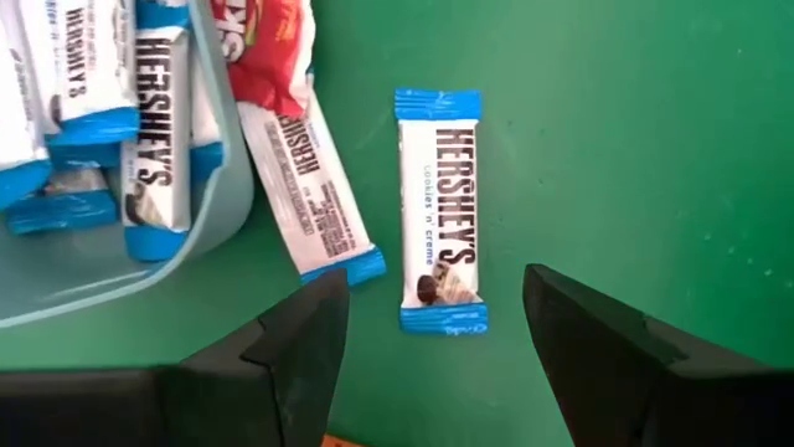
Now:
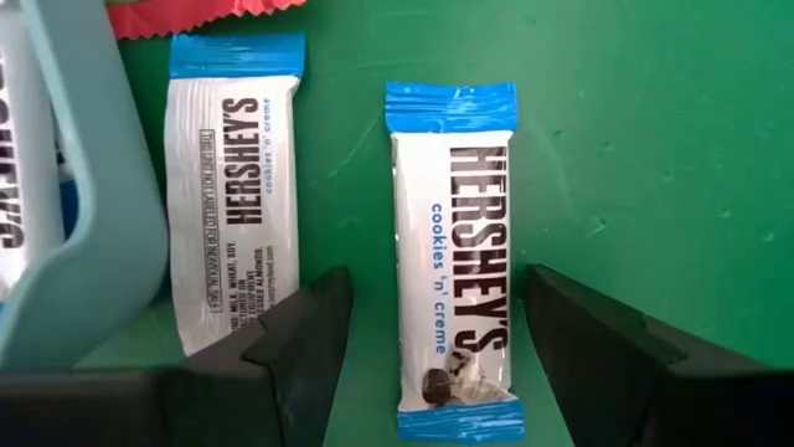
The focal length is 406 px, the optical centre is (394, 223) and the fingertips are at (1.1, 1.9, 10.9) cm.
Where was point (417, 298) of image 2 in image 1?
[414, 227]
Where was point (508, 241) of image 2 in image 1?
[475, 191]
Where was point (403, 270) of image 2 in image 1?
[405, 209]
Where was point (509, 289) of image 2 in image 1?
[476, 223]
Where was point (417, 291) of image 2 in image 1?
[414, 222]
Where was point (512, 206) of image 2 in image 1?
[478, 170]
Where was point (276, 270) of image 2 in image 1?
[339, 197]
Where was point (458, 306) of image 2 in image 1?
[441, 232]
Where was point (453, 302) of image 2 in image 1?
[438, 230]
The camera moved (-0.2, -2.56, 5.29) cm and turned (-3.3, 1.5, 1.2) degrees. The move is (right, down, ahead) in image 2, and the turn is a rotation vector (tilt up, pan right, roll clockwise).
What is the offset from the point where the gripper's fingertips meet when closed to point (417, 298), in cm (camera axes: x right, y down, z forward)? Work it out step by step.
Same point in image 1: (414, 227)
Lens distortion: small
Corrected for the turn = (414, 227) rotated by (3.3, -1.5, -1.2) degrees = (403, 203)
Disparity in y = 203 - 298 = -95 px
Pixels from centre = 203 - 223 = -20 px
Depth = (focal length * move down - pixels from centre * move ahead) / disparity = (406 * (-2.56) - (-20) * 5.29) / (-95) = (-1039.36 - (-105.8)) / (-95) = -933.56 / (-95) = 9.8 cm
Right of the camera = (x - centre x) * depth / focal length = (417 - 394) * 9.8 / 406 = 0.6 cm
Down from the camera = (y - centre y) * depth / focal length = (298 - 223) * 9.8 / 406 = 1.8 cm
From the fingertips = (right, down, depth) - fingertips = (0.6, 1.8, 9.8) - (1.1, 1.9, 10.9) = (-0.5, -0.1, -1.1) cm
Between the fingers? yes
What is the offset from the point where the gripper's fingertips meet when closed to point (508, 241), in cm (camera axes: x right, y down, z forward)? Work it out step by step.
Same point in image 1: (475, 191)
Lens distortion: small
Corrected for the turn = (475, 191) rotated by (3.3, -1.5, -1.2) degrees = (464, 166)
Disparity in y = 166 - 241 = -75 px
Pixels from centre = 166 - 223 = -57 px
Depth = (focal length * move down - pixels from centre * move ahead) / disparity = (406 * (-2.56) - (-57) * 5.29) / (-75) = (-1039.36 - (-301.53)) / (-75) = -737.83 / (-75) = 9.8 cm
Right of the camera = (x - centre x) * depth / focal length = (508 - 394) * 9.8 / 406 = 2.8 cm
Down from the camera = (y - centre y) * depth / focal length = (241 - 223) * 9.8 / 406 = 0.4 cm
From the fingertips = (right, down, depth) - fingertips = (2.8, 0.4, 9.8) - (1.1, 1.9, 10.9) = (1.7, -1.5, -1.1) cm
Between the fingers? maybe
